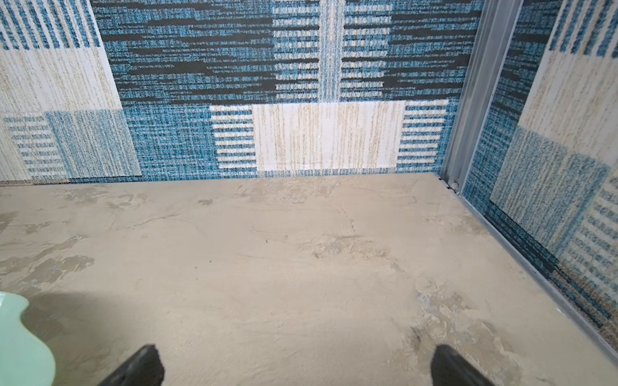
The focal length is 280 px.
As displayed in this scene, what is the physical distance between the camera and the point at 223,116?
466 mm

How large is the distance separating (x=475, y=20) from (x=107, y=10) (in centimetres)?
52.9

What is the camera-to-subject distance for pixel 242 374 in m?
0.20

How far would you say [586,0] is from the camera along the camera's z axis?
0.31 metres

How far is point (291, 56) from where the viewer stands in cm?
43.4

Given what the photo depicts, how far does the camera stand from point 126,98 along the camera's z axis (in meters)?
0.44

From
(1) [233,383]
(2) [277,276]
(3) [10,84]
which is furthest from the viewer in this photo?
(3) [10,84]

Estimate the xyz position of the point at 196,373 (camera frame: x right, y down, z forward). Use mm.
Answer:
(-86, 130, 203)

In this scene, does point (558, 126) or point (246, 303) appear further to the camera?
point (558, 126)

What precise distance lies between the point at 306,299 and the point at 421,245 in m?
0.16

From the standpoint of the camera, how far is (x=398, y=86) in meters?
0.46

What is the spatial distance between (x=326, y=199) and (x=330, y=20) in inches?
9.62

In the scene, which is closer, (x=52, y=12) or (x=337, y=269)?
(x=337, y=269)

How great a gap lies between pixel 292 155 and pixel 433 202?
9.50 inches

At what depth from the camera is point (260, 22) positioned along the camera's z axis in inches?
16.19

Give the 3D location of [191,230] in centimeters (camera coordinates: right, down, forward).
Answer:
(-15.2, 4.6, 34.8)

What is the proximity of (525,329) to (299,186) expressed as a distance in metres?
0.31

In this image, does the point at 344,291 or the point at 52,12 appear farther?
the point at 52,12

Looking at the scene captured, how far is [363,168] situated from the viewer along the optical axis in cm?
52.3

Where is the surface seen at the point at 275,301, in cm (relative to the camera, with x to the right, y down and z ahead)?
(-3.3, 9.8, 26.0)

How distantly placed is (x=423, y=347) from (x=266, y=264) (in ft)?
0.54

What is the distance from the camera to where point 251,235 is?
0.34 m

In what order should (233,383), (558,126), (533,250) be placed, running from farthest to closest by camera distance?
(533,250), (558,126), (233,383)
